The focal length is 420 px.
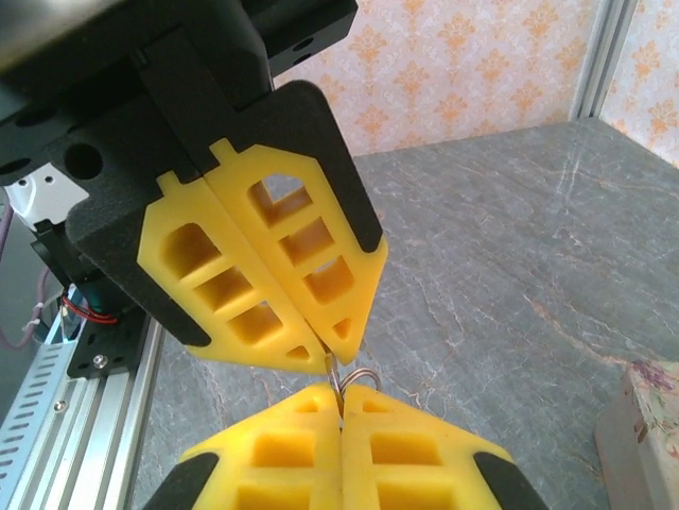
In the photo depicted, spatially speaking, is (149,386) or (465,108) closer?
(149,386)

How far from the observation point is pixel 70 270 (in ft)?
1.258

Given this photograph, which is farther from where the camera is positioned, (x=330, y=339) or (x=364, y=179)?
(x=364, y=179)

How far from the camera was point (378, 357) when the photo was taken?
399 millimetres

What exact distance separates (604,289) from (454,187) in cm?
24.3

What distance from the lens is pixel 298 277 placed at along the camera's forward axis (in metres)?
0.090

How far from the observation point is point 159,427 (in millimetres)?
365

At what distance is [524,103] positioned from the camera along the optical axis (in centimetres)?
75.3

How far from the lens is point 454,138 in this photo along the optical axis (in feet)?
2.549

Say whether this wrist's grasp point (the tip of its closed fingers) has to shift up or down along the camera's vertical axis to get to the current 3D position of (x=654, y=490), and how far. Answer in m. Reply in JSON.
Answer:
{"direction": "down", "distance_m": 0.097}

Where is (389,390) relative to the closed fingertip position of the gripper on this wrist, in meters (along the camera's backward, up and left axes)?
(-0.278, -0.089, -0.041)

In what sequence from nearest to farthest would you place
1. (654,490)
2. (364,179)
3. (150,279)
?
1. (150,279)
2. (654,490)
3. (364,179)

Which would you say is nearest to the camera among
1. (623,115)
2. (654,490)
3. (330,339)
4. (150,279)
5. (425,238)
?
(150,279)

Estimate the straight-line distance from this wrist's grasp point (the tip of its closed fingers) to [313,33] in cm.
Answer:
9.1

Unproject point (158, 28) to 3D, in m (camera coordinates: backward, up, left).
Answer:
(-0.063, 0.034, 0.028)

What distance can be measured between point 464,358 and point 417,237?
0.601 feet

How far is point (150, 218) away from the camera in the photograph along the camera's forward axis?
7.5cm

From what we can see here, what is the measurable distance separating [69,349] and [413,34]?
636mm

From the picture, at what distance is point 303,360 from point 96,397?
1.283 ft

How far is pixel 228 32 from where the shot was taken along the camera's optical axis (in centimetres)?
6.6

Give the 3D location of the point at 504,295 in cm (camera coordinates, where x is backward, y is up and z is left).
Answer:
(-44.1, -4.7, -17.1)

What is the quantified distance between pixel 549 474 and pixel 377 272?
30.4 cm

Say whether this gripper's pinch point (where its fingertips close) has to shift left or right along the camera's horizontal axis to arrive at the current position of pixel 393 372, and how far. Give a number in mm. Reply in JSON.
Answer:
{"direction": "right", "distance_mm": 45}

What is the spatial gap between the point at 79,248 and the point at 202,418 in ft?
1.113

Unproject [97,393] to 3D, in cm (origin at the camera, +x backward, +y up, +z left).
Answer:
(-40.1, -13.9, 24.1)

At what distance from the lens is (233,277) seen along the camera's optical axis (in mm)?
95

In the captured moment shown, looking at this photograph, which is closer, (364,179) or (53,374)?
(53,374)
